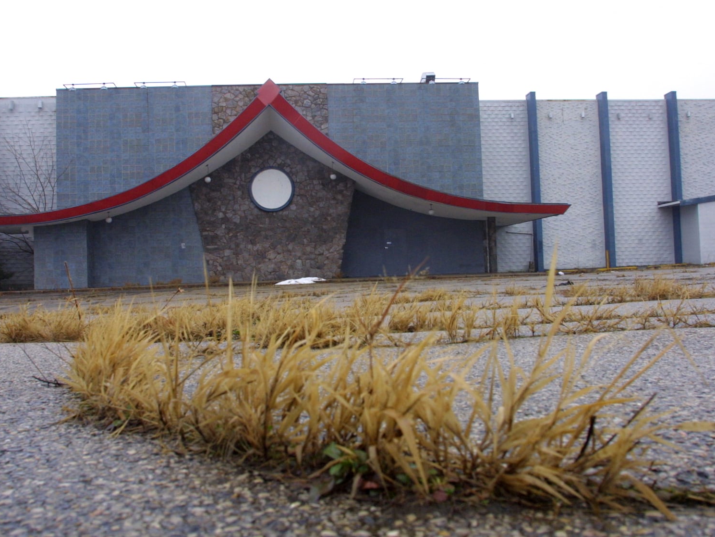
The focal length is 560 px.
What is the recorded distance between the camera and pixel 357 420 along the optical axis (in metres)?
1.26

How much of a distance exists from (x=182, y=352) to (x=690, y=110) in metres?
28.7

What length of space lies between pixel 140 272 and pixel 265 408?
64.6 feet

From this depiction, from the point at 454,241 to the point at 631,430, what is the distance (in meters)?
20.6

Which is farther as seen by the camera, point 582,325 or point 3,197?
point 3,197

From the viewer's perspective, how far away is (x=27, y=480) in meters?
1.28

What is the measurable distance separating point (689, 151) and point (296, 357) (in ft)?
95.3

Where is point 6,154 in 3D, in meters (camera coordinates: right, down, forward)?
(-14.41, -4.67, 22.99)

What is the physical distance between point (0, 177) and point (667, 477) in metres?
26.9

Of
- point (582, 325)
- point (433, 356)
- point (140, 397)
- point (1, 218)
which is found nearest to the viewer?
point (140, 397)

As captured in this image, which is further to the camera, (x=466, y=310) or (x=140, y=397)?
(x=466, y=310)

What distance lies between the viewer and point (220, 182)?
18378mm

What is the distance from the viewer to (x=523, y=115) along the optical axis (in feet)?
79.8

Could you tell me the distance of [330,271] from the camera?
60.5 feet

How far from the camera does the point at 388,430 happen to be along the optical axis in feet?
3.78

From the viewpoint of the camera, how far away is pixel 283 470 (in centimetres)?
126

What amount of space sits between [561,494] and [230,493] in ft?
2.18

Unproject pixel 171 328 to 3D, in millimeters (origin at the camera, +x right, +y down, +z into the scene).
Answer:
(-1170, 377, 3507)

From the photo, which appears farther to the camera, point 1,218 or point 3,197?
point 3,197

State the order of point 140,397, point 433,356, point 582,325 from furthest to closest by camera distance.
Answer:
point 582,325
point 433,356
point 140,397

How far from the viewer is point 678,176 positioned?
24.8 m

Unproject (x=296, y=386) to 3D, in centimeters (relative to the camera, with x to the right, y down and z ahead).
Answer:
(-15, 29, 138)

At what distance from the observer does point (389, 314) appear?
4372mm
